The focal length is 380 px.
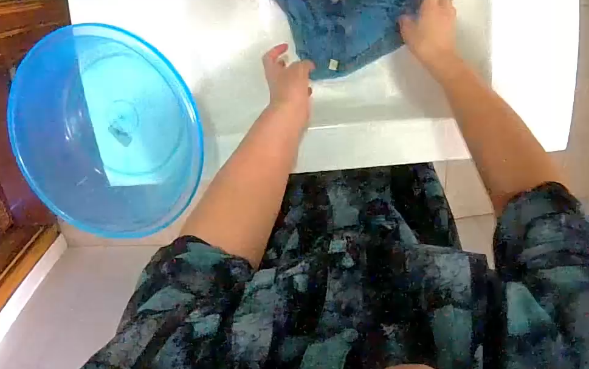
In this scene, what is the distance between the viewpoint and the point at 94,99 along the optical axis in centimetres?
52.5

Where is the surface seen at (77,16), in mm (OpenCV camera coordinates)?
(-334, -252, 462)

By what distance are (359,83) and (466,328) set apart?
1.560ft

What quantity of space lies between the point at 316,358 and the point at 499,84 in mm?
487

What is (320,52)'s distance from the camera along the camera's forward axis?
604 millimetres

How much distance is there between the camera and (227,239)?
379 mm

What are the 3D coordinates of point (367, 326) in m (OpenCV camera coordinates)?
(0.051, 0.100, 0.247)

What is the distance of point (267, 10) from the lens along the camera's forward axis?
0.558 m

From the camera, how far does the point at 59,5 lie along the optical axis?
45.1 centimetres

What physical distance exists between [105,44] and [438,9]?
1.580 ft

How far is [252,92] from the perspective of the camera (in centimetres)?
58.6

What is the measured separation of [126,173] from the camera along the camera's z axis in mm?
580

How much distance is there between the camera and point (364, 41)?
58.6 cm

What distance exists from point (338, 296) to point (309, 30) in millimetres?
458

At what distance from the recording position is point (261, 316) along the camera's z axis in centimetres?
24.6

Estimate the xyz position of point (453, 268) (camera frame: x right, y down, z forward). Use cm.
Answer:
(11.8, 6.4, 25.6)
